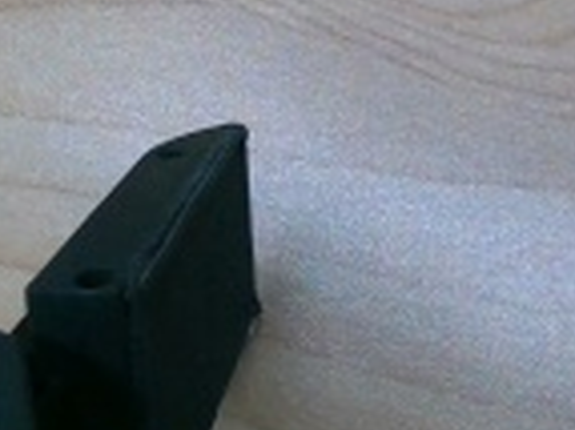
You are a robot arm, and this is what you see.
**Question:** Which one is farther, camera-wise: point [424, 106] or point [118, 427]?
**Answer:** Point [424, 106]

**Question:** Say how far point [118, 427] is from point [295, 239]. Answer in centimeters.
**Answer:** About 4.6 cm

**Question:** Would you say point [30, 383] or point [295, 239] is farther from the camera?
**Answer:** Point [295, 239]

